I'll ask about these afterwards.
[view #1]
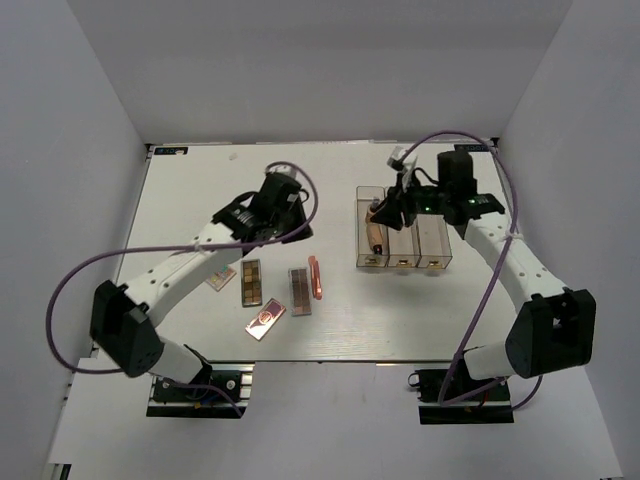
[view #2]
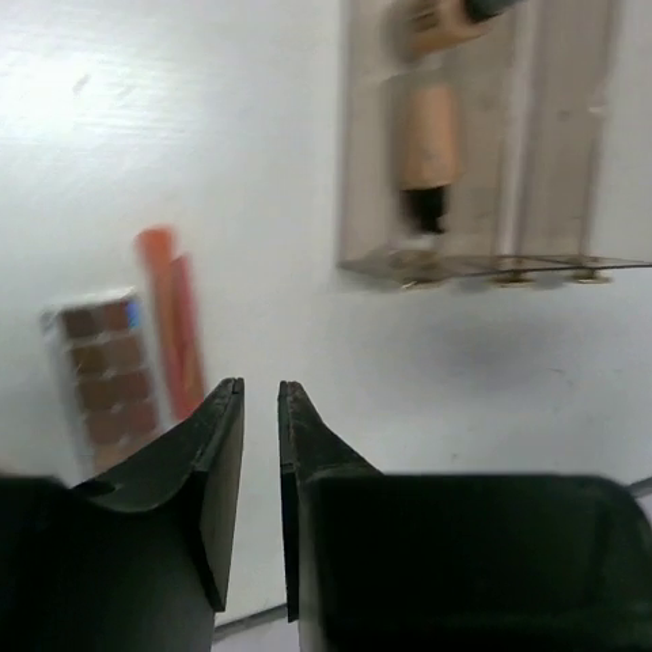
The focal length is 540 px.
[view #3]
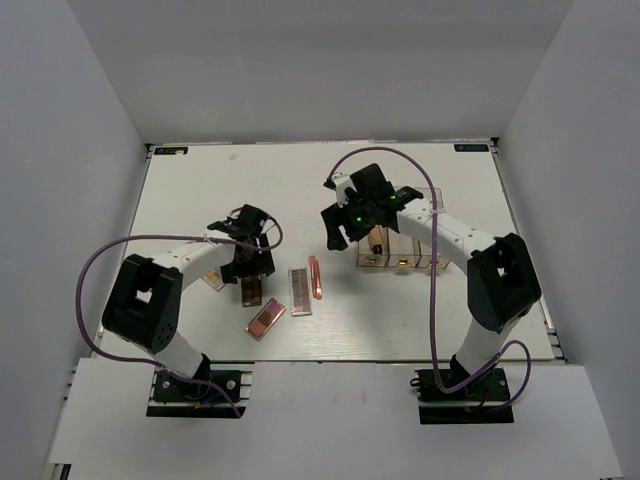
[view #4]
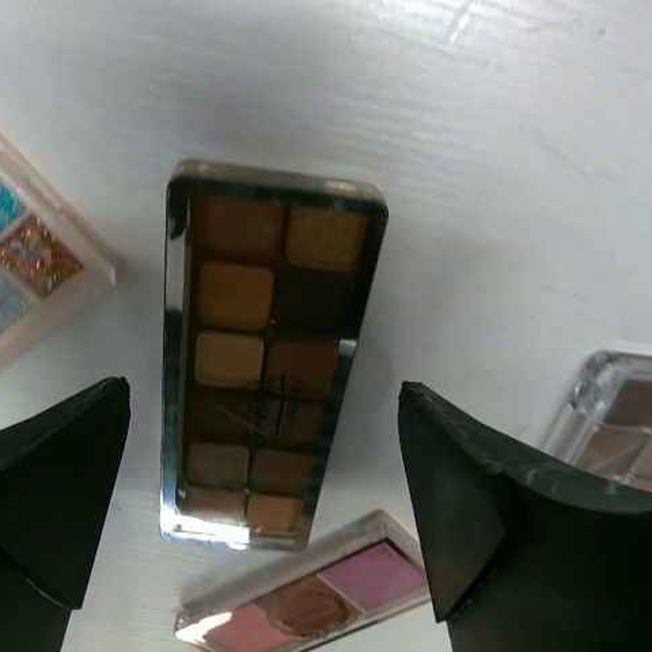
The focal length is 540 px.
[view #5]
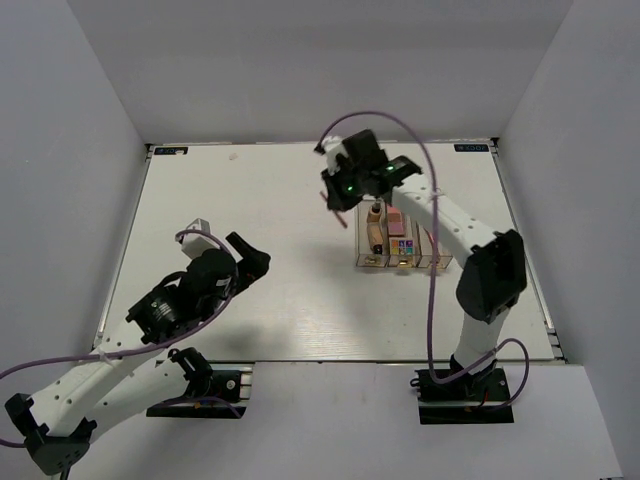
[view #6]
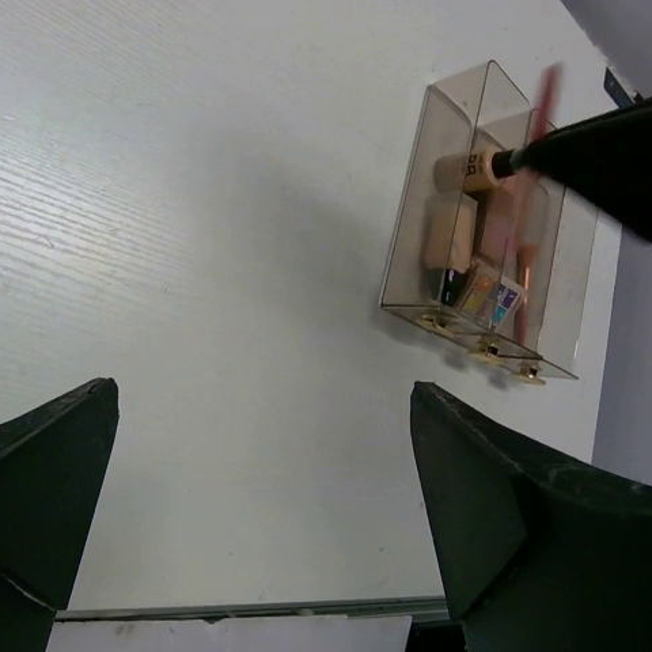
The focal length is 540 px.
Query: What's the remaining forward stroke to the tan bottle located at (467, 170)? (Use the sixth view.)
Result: Approximately 33.1cm
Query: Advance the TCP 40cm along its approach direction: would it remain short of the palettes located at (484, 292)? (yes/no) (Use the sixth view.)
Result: No
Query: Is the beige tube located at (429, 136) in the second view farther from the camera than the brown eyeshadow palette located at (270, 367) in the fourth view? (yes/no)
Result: Yes
